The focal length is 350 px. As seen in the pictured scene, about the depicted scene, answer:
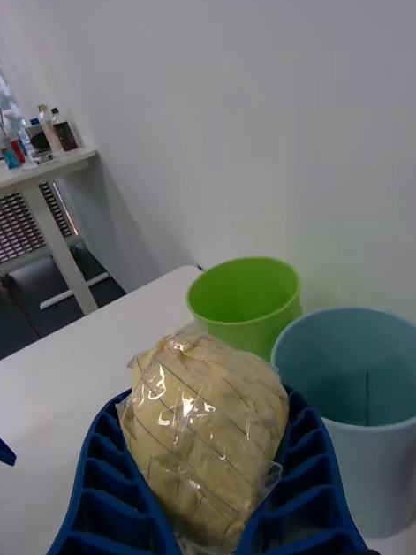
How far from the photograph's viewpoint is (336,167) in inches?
18.23

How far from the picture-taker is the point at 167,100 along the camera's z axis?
0.760m

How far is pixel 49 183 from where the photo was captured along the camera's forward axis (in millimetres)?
3252

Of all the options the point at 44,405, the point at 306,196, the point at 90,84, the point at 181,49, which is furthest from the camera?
the point at 90,84

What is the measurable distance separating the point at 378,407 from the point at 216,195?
0.513m

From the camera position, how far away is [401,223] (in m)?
0.419

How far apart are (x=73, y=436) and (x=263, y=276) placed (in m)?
0.442

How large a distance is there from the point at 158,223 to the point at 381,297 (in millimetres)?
831

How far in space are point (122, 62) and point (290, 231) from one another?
0.635 m

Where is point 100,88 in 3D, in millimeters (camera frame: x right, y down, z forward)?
(-337, -591, 1079)

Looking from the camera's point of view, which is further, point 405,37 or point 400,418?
point 400,418

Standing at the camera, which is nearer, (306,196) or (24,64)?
(306,196)

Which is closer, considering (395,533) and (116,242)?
(395,533)

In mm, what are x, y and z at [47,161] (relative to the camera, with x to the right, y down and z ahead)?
(-671, -486, 1437)

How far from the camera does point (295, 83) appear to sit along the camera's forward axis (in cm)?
45.8

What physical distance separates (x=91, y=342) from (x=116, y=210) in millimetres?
927

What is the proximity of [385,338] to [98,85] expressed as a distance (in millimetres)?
1105

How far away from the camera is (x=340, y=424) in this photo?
0.956ft

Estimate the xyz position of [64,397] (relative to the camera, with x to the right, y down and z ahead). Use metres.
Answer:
(-0.295, 0.245, 0.702)

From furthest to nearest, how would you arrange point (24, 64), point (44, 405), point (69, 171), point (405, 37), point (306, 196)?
point (24, 64), point (69, 171), point (44, 405), point (306, 196), point (405, 37)

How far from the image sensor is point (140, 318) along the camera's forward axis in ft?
2.870

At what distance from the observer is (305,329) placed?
0.418 meters

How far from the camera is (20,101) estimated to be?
2.666m
